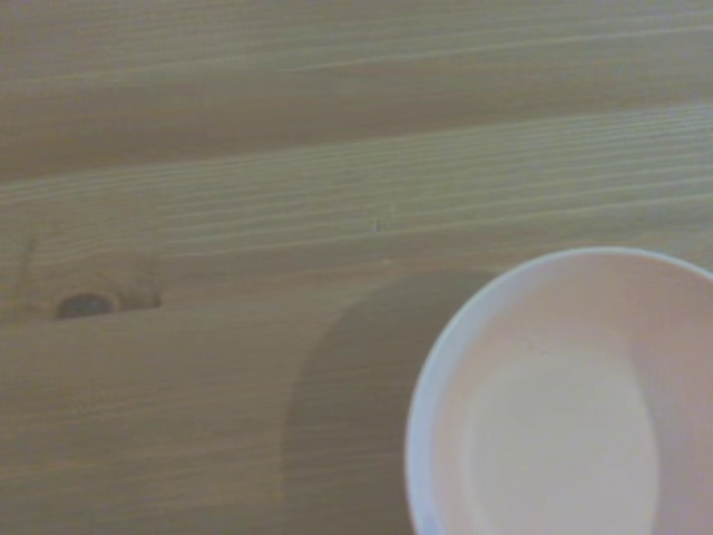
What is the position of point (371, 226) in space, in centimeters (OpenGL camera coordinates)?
(0.7, 1.7, -26.8)

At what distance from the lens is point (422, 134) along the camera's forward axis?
0.282 meters

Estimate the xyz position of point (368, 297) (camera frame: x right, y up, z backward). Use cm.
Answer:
(0.5, -1.0, -25.9)

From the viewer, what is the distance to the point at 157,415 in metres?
0.243

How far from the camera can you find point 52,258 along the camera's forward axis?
260 millimetres

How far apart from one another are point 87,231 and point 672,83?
24.6cm

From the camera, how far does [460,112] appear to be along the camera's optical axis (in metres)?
0.285

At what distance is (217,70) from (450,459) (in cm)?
18.1

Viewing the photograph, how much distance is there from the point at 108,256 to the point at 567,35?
21.1 centimetres

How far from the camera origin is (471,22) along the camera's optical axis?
297 millimetres

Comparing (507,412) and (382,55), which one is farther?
(382,55)

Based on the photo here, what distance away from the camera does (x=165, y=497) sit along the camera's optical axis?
236mm

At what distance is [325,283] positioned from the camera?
10.24 inches

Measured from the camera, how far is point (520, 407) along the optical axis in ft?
0.802

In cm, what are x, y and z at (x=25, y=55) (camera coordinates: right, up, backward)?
(-13.6, 8.9, -28.5)

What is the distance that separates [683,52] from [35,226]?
0.276 m

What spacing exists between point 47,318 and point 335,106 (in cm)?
13.9

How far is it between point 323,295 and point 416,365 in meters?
0.043

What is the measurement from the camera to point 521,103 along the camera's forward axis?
0.288m

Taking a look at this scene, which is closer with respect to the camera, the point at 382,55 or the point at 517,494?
the point at 517,494
